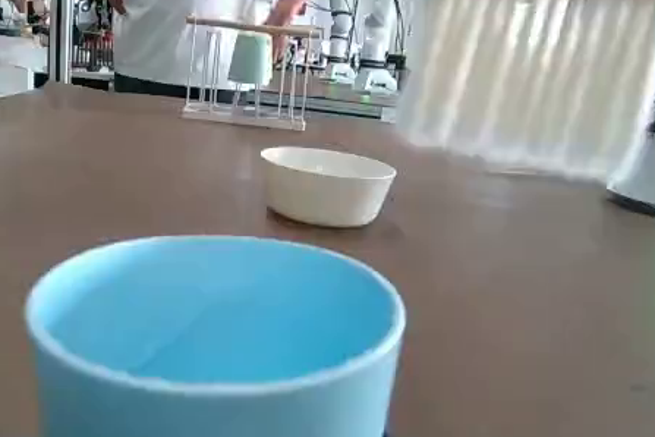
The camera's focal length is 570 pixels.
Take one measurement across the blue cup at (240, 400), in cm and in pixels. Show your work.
Physical span ≈ 5.5 cm
Edges: (40, 400), (389, 400)
Apparent span = 389 − 40 = 349 px
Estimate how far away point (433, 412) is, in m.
0.23
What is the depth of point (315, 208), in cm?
45.9
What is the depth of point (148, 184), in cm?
53.6
